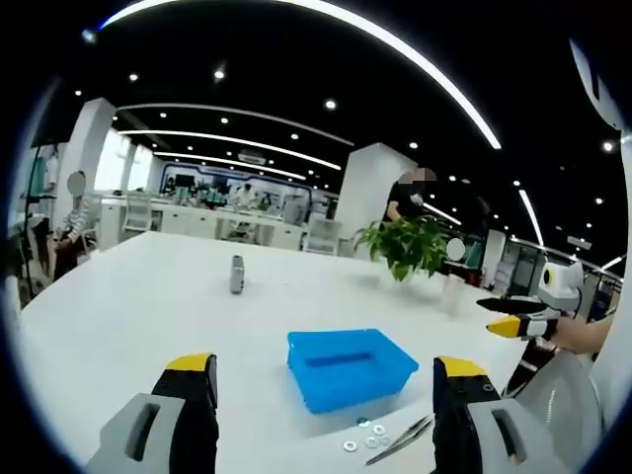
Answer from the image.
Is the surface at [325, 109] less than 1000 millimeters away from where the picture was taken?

No.

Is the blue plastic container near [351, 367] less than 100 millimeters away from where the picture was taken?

No.

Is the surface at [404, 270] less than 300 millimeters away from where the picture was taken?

No.

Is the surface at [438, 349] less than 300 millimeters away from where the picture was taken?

No.

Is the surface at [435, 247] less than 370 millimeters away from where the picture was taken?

No.

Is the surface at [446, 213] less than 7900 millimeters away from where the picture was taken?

Yes.

